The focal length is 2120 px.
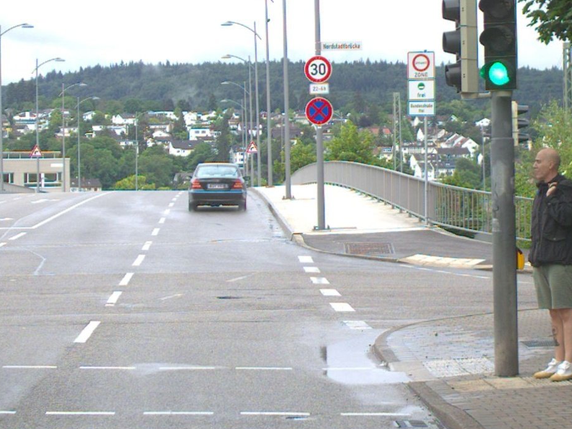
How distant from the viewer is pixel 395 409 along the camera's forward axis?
622 inches

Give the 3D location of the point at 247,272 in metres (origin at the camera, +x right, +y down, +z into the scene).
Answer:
(-0.65, 0.96, 35.44)

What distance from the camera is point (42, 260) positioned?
37.6 meters

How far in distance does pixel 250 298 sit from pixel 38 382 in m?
12.0

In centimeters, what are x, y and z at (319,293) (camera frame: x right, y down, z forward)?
(48, 113, 3090)

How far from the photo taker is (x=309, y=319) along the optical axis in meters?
26.2

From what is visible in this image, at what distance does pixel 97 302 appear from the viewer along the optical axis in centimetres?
2905

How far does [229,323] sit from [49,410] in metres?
10.2

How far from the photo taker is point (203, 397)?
16.4 meters

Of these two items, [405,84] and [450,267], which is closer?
[450,267]

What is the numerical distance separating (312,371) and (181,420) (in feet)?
14.0

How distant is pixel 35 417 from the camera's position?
1499cm

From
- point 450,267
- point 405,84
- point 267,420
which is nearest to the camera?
point 267,420

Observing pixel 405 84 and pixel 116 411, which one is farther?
pixel 405 84

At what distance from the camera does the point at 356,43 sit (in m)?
46.2

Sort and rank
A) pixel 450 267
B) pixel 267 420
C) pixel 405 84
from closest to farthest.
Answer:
pixel 267 420, pixel 450 267, pixel 405 84

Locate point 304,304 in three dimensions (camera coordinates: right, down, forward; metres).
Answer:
(0.25, 1.21, 28.96)

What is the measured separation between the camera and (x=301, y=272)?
35.7 metres

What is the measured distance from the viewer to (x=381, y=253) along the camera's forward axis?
135 ft

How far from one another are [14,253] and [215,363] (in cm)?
2042

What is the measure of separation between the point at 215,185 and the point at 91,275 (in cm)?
2632

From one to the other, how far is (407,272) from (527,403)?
22.1 meters
